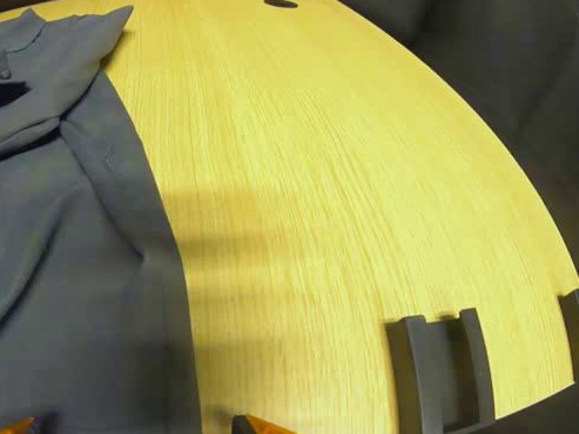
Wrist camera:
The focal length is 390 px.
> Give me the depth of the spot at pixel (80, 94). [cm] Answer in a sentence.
The distance between the lens and the spot at pixel (80, 94) is 26.5 cm.
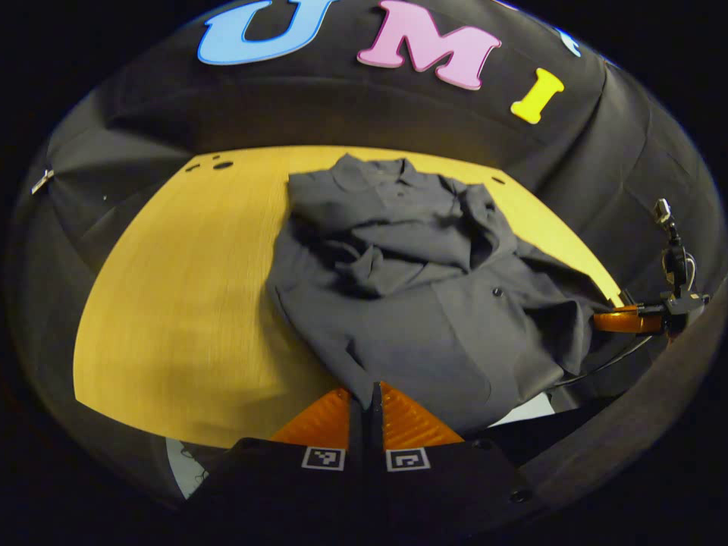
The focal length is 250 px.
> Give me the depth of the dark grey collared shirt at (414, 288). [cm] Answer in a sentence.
The distance between the lens and the dark grey collared shirt at (414, 288) is 26.1 cm.
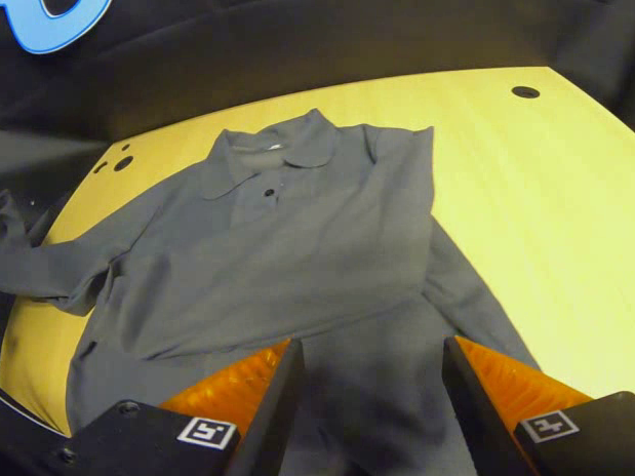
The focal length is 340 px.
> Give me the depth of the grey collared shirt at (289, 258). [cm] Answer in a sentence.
The distance between the lens and the grey collared shirt at (289, 258) is 33.4 cm.
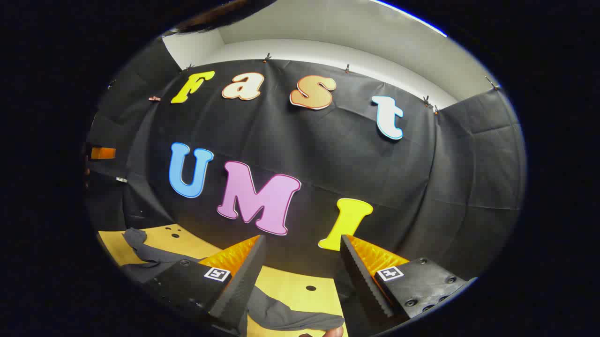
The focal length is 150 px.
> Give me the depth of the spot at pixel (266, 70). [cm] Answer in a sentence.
The distance between the lens and the spot at pixel (266, 70) is 67.6 cm.
